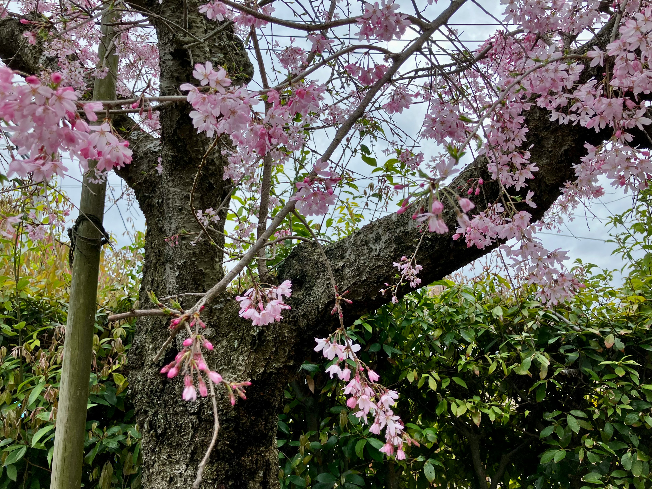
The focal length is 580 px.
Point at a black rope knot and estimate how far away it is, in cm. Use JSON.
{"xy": [89, 240], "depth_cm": 125.6}
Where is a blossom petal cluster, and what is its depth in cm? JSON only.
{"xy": [365, 393], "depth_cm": 82.6}
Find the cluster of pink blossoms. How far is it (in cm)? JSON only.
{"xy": [240, 113], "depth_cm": 73.3}
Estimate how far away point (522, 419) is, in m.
1.52
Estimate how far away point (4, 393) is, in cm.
132.8
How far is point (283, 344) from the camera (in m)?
1.15
